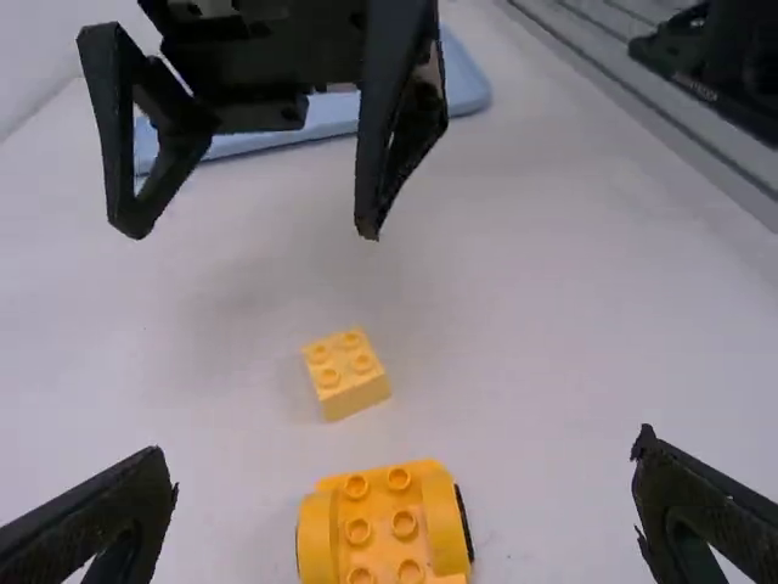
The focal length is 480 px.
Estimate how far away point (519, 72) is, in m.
0.51
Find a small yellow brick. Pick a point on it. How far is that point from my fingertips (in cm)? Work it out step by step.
Where the fingertips would meet: pixel (401, 469), depth ≈ 9.5 cm
Small yellow brick: pixel (345, 376), depth ≈ 21.7 cm
Ahead = object depth − fingertip depth = 21.7 − 9.5 = 12.2 cm
Right of the fingertips ≈ -2.5 cm
Down from the fingertips ≈ 0.2 cm
Distance = √(ahead² + right² + down²) = √(12.2² + (-2.5)² + 0.2²) = 12.5 cm
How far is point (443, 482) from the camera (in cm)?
16.7
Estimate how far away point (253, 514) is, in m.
0.20
